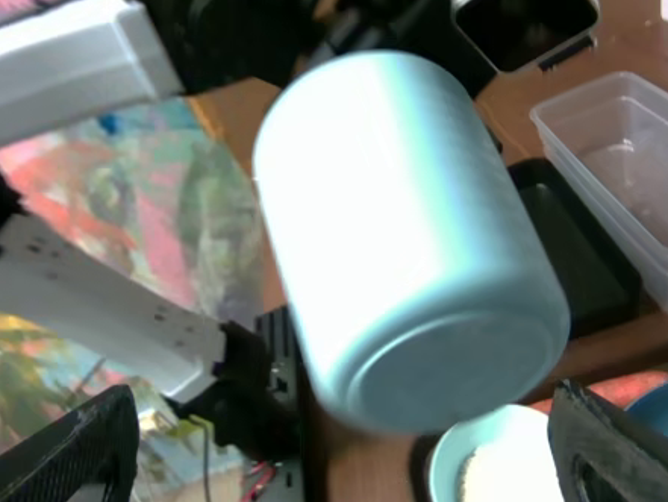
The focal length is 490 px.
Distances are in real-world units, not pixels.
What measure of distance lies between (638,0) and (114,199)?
105.2 cm

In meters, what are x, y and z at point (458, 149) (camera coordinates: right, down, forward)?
(0.033, -0.027, 0.131)

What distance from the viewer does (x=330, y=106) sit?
0.459ft

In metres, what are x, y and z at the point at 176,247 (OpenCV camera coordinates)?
(-0.345, -0.007, 1.088)

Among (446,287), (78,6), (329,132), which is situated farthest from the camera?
(78,6)

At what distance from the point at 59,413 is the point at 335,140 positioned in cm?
155.4

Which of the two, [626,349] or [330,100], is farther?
[626,349]

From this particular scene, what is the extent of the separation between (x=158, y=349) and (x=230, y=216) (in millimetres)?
677

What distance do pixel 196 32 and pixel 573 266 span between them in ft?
1.552

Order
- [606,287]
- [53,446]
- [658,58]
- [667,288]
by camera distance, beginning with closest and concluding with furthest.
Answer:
[53,446] < [667,288] < [606,287] < [658,58]

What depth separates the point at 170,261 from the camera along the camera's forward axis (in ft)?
3.627

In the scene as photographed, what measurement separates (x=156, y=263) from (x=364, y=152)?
3.477 feet

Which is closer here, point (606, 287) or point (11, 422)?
point (606, 287)

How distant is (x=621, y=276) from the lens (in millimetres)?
493

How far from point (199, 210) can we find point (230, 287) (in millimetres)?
204

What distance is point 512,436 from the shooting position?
43.0cm

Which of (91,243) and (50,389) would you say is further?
(50,389)

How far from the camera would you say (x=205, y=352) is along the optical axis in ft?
1.425

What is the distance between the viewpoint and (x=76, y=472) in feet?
0.262

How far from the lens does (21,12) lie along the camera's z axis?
25.2 centimetres

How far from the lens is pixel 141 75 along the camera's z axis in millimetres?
251

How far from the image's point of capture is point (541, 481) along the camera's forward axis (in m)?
0.080

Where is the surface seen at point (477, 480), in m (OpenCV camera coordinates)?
(0.123, 0.195, 0.417)
